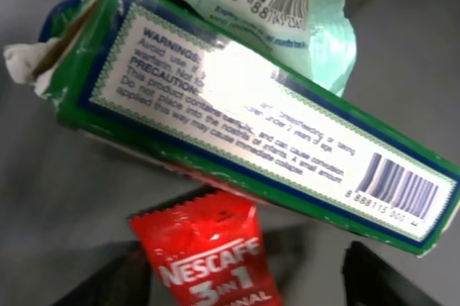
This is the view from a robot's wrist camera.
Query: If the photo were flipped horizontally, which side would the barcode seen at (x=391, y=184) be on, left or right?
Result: Left
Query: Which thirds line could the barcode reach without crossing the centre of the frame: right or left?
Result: Right
